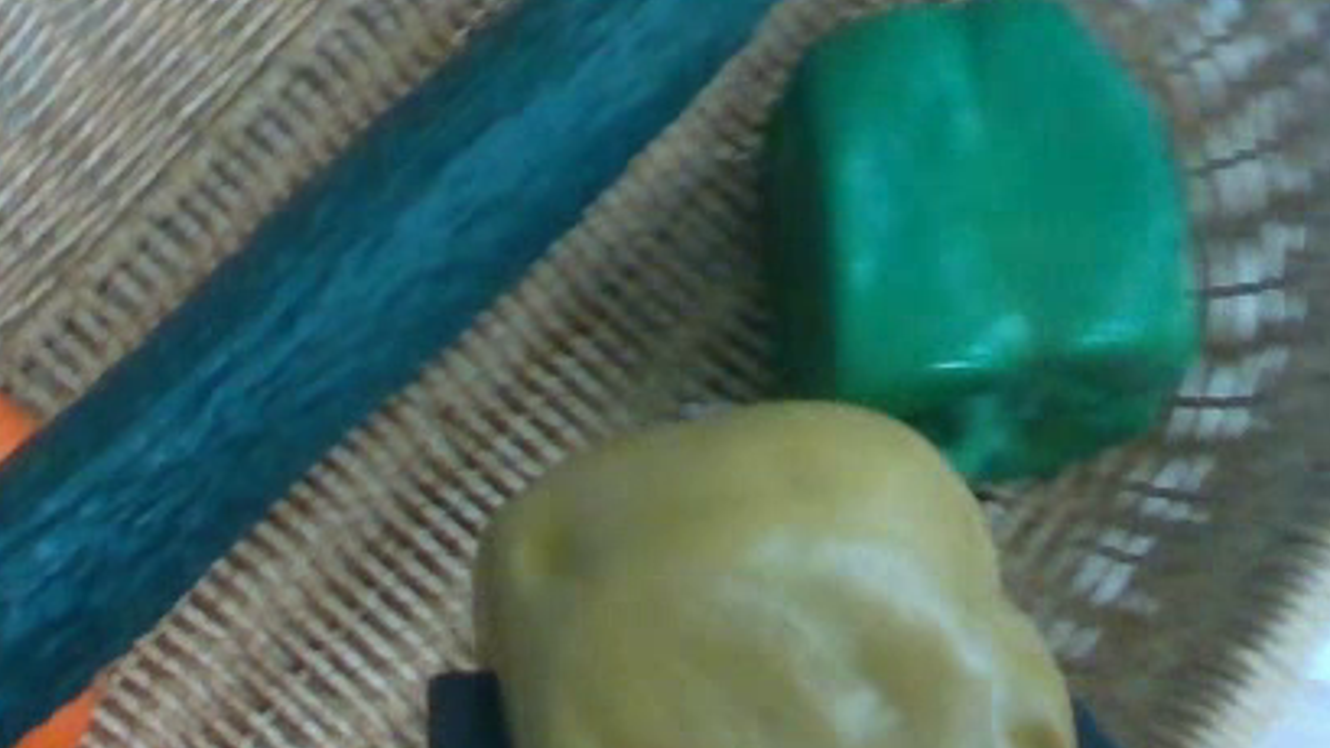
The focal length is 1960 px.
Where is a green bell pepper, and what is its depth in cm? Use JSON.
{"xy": [973, 177], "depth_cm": 32.6}
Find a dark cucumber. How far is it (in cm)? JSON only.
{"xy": [63, 557], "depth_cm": 29.1}
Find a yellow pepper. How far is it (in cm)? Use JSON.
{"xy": [791, 726], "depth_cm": 14.8}
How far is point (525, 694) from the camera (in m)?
0.159
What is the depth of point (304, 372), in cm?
31.8
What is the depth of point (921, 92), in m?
0.333
